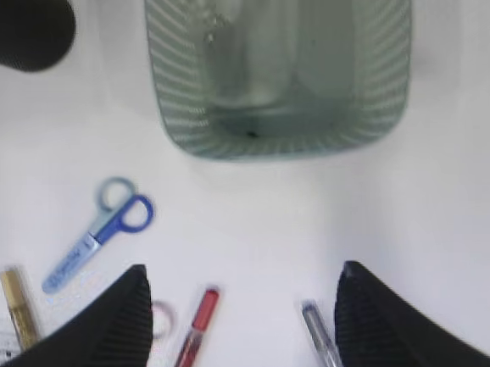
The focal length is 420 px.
Which way should you move, and how far in each direction, so you point directly at the silver glue pen at [326, 351]?
=> 69 mm right and 179 mm down
How far away does the silver glue pen at [326, 351] sit from the point where this was shot?
=> 327 mm
